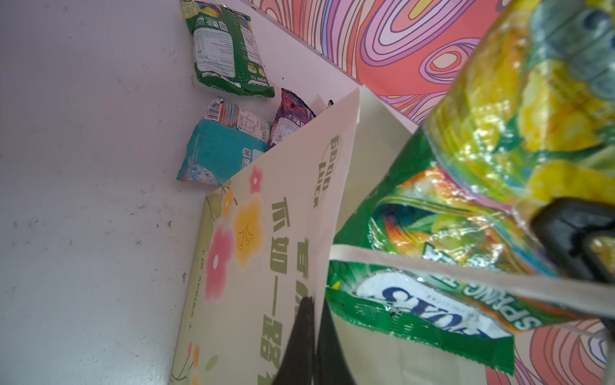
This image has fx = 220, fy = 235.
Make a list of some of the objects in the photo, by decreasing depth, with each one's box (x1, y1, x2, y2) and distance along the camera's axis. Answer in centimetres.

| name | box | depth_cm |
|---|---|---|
| purple snack packet | [267, 88, 316, 150] | 37.2 |
| blue snack packet | [176, 119, 267, 186] | 27.8 |

